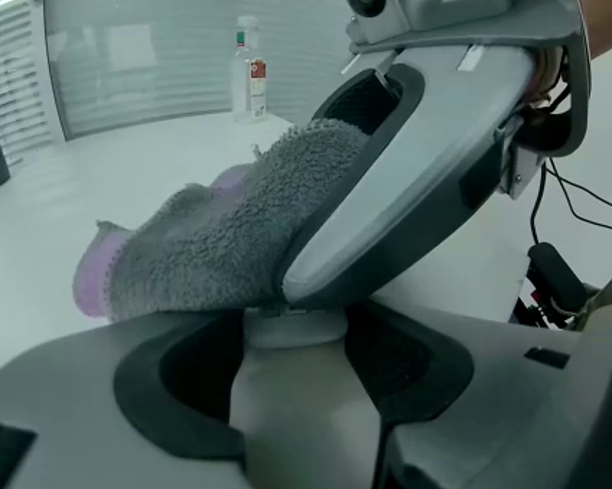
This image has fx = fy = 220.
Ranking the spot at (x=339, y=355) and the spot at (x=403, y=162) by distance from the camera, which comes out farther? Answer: spot at (x=339, y=355)
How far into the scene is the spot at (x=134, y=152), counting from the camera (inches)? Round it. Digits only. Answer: 10
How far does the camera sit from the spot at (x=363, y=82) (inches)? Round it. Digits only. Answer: 4
